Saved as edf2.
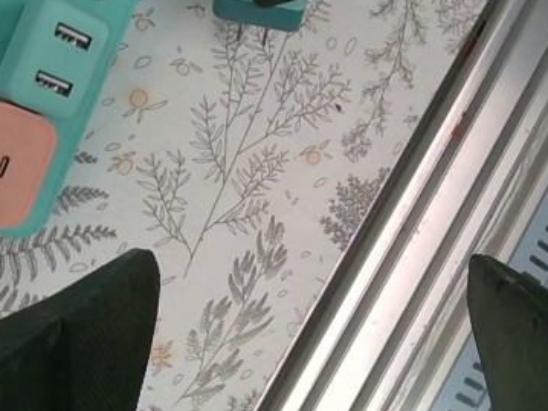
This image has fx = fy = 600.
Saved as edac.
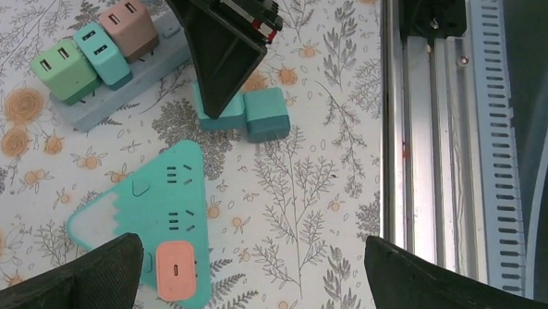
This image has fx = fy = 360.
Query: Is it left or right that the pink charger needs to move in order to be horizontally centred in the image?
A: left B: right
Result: B
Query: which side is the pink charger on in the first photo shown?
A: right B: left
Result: B
